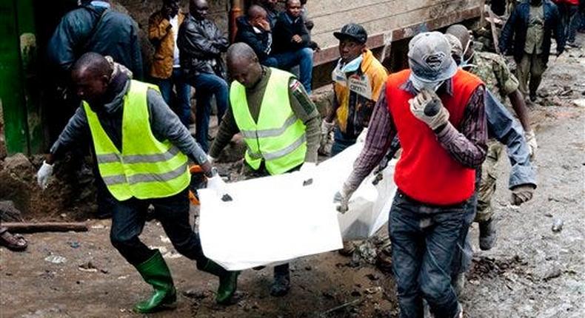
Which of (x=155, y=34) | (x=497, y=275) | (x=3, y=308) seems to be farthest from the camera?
(x=155, y=34)

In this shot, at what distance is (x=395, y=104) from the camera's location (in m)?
3.74

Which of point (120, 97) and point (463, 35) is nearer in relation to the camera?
point (120, 97)

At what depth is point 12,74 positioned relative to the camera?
19.9ft

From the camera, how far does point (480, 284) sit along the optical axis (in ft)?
17.6

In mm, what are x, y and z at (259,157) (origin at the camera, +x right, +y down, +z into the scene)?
(-200, -11, 4820)

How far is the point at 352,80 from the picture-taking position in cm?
544

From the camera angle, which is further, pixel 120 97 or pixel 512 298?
pixel 512 298

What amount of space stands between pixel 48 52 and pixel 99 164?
1897 millimetres

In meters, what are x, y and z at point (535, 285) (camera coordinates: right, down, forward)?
(1.65, 0.86, 5.41)

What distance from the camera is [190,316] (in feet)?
15.2

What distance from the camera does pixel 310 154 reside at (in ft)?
15.4

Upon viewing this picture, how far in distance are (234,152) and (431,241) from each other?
4.09 metres

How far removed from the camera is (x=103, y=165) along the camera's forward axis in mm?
4352

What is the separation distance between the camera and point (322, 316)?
15.7 ft

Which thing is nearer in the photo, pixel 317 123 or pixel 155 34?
pixel 317 123

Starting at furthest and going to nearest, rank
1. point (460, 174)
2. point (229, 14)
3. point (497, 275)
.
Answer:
point (229, 14)
point (497, 275)
point (460, 174)

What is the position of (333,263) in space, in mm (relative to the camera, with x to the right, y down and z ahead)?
(288, 735, 5586)

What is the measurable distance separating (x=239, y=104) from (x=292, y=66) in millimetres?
3832

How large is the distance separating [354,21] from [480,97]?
6.93m

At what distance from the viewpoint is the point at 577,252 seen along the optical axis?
233 inches

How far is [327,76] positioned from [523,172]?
21.0 feet

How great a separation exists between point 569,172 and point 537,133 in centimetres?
169
